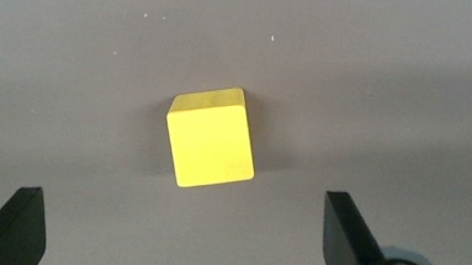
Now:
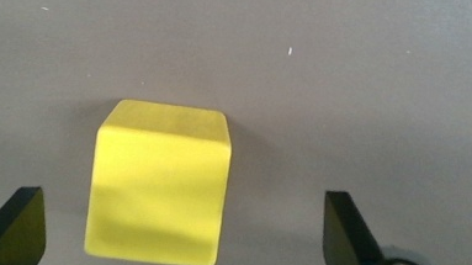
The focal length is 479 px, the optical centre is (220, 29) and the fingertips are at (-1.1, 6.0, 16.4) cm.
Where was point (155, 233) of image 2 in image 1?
[215, 167]
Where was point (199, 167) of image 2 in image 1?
[228, 123]
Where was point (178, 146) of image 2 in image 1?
[214, 114]
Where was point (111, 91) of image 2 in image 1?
[168, 93]
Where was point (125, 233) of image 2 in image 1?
[197, 170]
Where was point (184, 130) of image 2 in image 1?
[216, 103]
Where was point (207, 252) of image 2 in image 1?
[247, 170]
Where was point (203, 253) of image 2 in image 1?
[245, 171]
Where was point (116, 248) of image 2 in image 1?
[195, 180]
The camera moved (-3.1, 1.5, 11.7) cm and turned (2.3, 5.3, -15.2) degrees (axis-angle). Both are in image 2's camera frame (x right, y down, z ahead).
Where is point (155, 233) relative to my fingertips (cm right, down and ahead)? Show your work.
Match in image 1: (215, 167)
Lens distortion: small
Corrected for the turn = (215, 167) rotated by (-2.3, -5.3, 15.2) degrees = (131, 177)
Shift in y = 177 - 233 = -56 px
Pixels from centre = 177 - 29 = 148 px
Depth = (focal length · move down - pixels from centre · move ahead) / shift = (479 · 1.5 - 148 · 11.7) / (-56) = (718.5 - 1731.6) / (-56) = -1013.1 / (-56) = 18.1 cm
Right of the camera = (x - centre x) · depth / focal length = (155 - 220) · 18.1 / 479 = -2.5 cm
Down from the camera = (y - centre y) · depth / focal length = (233 - 29) · 18.1 / 479 = 7.7 cm
From the fingertips = (right, down, depth) - fingertips = (-2.5, 7.7, 18.1) - (-1.1, 6.0, 16.4) = (-1.4, 1.7, 1.7) cm
Would closing now pinch that exact spot? no
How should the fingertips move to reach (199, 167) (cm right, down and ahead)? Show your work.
Match in image 1: (228, 123)
Lens distortion: small
Corrected for the turn = (228, 123) rotated by (-2.3, -5.3, 15.2) degrees = (156, 136)
Shift in x = 156 - 199 = -43 px
Pixels from centre = 156 - 220 = -64 px
Depth = (focal length · move right - pixels from centre · move ahead) / shift = (479 · (-3.1) - (-64) · 11.7) / (-43) = (-1484.9 - (-748.8)) / (-43) = -736.1 / (-43) = 17.1 cm
Right of the camera = (x - centre x) · depth / focal length = (199 - 220) · 17.1 / 479 = -0.7 cm
Down from the camera = (y - centre y) · depth / focal length = (167 - 29) · 17.1 / 479 = 4.9 cm
From the fingertips = (right, down, depth) - fingertips = (-0.7, 4.9, 17.1) - (-1.1, 6.0, 16.4) = (0.4, -1.1, 0.7) cm
Would closing now pinch that exact spot? maybe
